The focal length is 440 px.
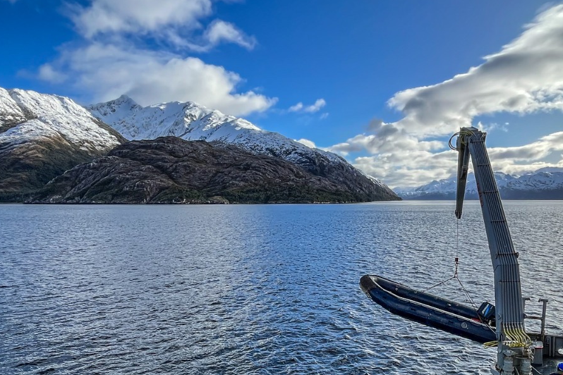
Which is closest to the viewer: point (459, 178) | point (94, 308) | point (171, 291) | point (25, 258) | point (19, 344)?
point (459, 178)

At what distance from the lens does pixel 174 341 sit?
92.9 ft

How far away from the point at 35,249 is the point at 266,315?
49605 mm

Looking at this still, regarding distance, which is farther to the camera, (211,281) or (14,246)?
(14,246)

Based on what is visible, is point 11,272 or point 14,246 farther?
point 14,246

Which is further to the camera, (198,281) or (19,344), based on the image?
(198,281)

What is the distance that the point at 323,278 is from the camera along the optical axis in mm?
47818

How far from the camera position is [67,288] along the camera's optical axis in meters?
42.8

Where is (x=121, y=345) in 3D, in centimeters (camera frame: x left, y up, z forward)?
(991, -1002, 2758)

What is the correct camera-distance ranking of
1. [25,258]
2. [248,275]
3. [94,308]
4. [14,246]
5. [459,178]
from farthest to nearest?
[14,246] > [25,258] > [248,275] > [94,308] > [459,178]

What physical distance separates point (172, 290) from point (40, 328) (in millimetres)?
12794

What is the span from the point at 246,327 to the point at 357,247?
43.9m

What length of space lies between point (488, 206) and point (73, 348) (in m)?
25.1

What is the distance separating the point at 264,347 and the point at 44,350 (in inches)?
519

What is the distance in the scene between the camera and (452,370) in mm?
23479

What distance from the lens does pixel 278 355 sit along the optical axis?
2606 cm

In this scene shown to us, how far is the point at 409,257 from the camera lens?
198 ft

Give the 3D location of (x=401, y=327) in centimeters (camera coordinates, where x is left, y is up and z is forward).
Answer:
(-881, -1037, 3073)

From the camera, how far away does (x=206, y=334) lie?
2967 cm

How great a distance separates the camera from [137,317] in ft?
109

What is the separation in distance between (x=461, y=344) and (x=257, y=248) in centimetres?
4790

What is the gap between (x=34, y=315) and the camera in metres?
33.8

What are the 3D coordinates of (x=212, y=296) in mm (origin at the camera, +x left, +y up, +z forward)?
(6122, -10087, 39640)
